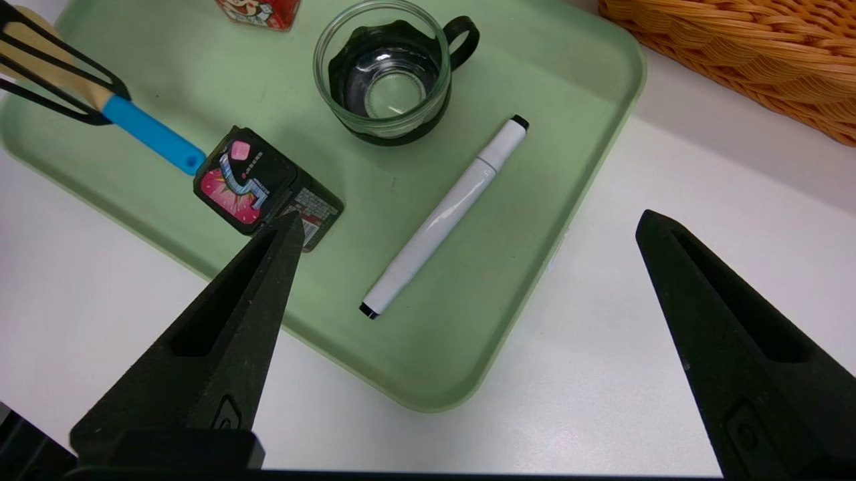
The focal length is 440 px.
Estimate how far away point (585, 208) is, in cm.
27.2
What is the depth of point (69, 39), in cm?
31.6
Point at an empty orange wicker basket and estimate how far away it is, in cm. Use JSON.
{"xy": [736, 61], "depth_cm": 24.1}
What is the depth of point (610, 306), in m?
0.26
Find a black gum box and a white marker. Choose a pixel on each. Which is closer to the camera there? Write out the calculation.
Black gum box: at (258, 181), depth ≈ 20.4 cm
White marker: at (445, 213), depth ≈ 26.2 cm
Depths: 20.4 < 26.2
Closer: black gum box
